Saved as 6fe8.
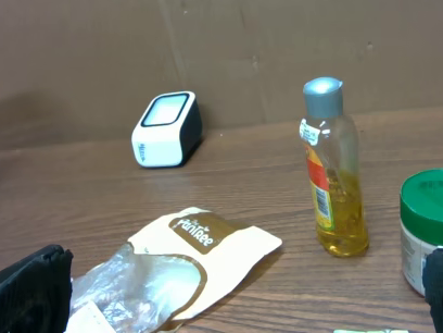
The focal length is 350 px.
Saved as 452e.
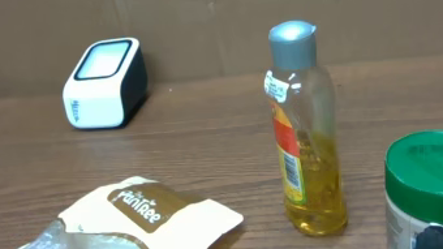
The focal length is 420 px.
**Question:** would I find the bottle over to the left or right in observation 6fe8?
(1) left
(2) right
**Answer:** 2

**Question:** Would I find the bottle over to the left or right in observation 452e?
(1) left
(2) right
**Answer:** 2

